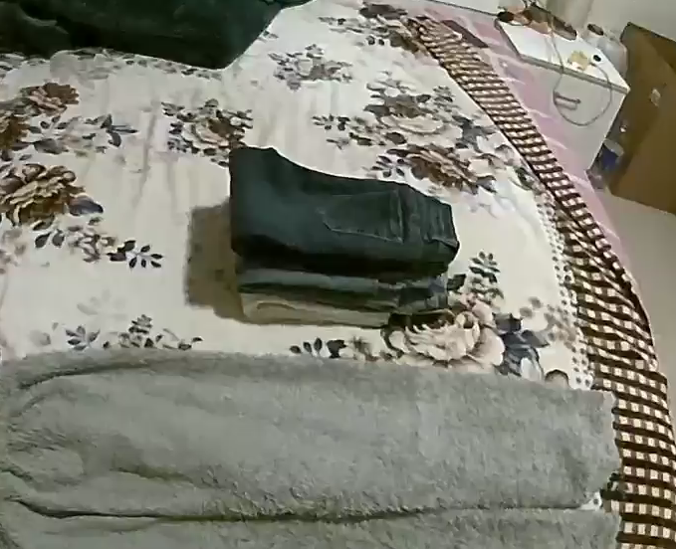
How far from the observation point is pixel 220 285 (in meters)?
0.835

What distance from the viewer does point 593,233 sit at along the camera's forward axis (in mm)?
1128

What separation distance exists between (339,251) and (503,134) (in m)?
0.724

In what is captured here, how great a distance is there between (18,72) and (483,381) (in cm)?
111.3

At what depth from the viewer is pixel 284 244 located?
2.554ft

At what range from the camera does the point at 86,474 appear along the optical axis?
1.993 ft

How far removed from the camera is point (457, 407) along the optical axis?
0.778 m

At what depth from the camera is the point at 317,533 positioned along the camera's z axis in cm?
63.1

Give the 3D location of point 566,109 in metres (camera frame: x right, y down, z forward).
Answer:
(0.842, -0.605, 2.030)

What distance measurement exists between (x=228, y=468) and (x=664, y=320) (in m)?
1.820

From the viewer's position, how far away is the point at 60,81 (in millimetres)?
1148

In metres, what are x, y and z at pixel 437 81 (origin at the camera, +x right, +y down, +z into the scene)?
(0.268, -0.483, 1.464)

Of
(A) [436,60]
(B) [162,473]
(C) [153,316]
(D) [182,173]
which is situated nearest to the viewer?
(B) [162,473]

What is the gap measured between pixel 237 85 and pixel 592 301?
0.813m

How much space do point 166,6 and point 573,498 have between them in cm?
127.2

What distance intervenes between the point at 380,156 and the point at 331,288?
423 millimetres

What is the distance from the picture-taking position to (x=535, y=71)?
191.5 centimetres

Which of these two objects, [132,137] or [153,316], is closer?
[153,316]

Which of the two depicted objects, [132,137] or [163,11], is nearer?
[132,137]

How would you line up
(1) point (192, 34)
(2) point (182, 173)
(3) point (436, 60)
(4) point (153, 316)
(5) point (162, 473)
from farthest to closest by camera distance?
(3) point (436, 60) > (1) point (192, 34) > (2) point (182, 173) > (4) point (153, 316) > (5) point (162, 473)

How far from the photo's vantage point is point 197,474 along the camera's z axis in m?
0.637

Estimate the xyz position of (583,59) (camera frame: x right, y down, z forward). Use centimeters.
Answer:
(92.7, -79.6, 199.7)

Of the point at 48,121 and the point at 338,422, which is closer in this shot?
the point at 338,422
